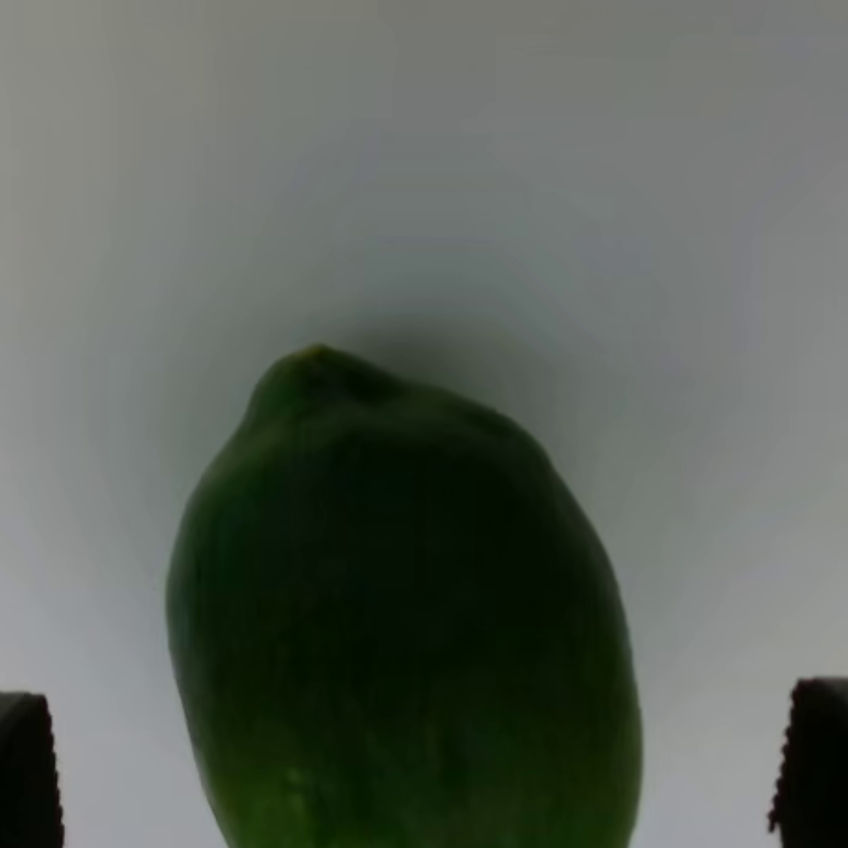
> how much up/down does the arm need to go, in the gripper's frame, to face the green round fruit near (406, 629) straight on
up: 17 millimeters
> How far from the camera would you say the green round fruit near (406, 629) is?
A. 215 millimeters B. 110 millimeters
B. 110 millimeters
